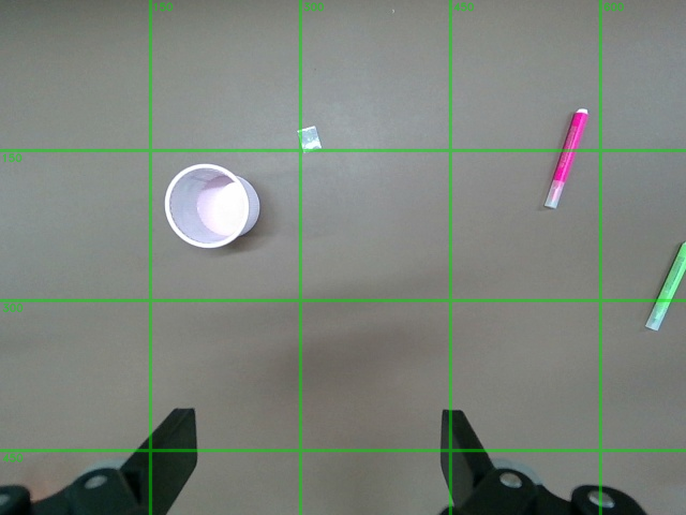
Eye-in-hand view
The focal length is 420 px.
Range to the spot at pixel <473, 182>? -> 549mm.
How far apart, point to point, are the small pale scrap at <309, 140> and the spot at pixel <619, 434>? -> 614mm.
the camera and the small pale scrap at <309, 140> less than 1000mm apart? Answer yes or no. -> Yes.
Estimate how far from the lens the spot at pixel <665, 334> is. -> 590mm.
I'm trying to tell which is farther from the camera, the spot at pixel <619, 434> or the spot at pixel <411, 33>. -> The spot at pixel <619, 434>.
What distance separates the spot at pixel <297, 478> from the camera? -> 596mm.
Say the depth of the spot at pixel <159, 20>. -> 506mm.
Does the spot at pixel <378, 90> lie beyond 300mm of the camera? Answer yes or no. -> Yes.
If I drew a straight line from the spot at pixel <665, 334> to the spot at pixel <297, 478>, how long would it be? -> 568mm.
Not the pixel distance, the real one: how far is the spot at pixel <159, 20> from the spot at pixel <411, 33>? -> 312mm.
